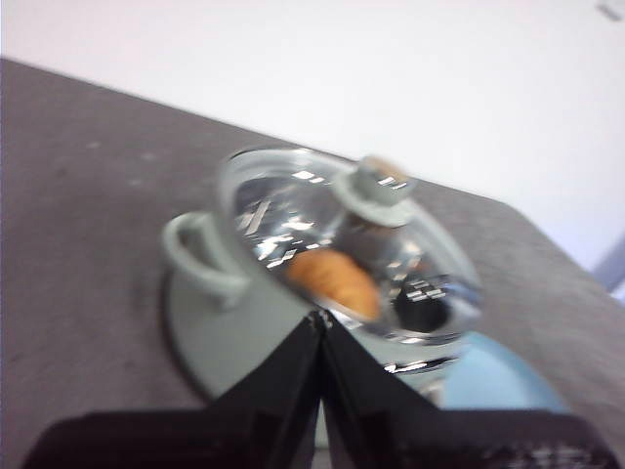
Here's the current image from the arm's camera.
Question: remaining gripper advance to the lid?
(1) 0.148 m
(2) 0.236 m
(3) 0.092 m
Answer: 2

Question: Determine whether the gripper is lined up with the lid to a tolerance of 0.04 m.
(1) Yes
(2) No
Answer: 2

